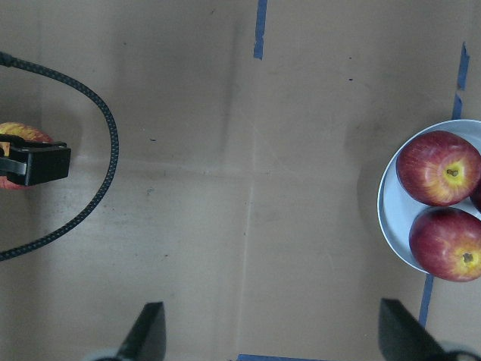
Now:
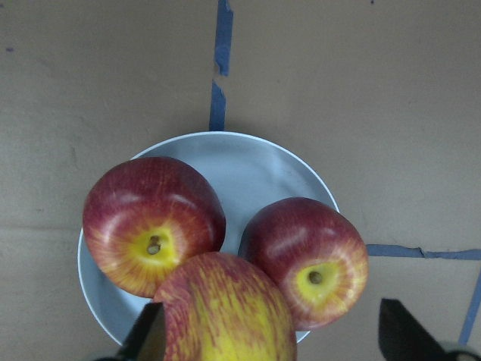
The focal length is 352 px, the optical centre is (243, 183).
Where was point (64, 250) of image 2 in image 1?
[358, 192]
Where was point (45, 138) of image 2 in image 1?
[359, 125]
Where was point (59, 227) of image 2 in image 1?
[358, 178]
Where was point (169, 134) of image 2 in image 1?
[427, 123]
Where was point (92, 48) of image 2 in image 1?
[392, 76]
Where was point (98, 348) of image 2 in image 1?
[367, 259]
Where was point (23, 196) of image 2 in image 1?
[342, 158]
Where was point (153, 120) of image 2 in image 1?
[419, 115]
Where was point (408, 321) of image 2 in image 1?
on the gripper
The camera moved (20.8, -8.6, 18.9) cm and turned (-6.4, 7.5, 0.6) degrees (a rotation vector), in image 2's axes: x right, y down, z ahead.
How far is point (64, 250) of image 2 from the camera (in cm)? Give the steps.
In image 1: (358, 192)
Lens distortion: small
Corrected for the turn = (358, 192) rotated by (6.4, -7.5, -0.6) degrees = (309, 152)
Shift in x = 309 - 64 = 245 px
Pixels from centre = 309 - 243 = 66 px
Depth = (focal length · move right - pixels from centre · move ahead) / shift = (352 · 20.8 - 66 · 18.9) / 245 = (7321.6 - 1247.4) / 245 = 6074.2 / 245 = 24.8 cm
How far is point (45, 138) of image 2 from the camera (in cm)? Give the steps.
In image 1: (359, 125)
Lens distortion: small
Corrected for the turn = (359, 125) rotated by (6.4, -7.5, -0.6) degrees = (311, 85)
Shift in x = 311 - 45 = 266 px
Pixels from centre = 311 - 243 = 68 px
Depth = (focal length · move right - pixels from centre · move ahead) / shift = (352 · 20.8 - 68 · 18.9) / 266 = (7321.6 - 1285.2) / 266 = 6036.4 / 266 = 22.7 cm
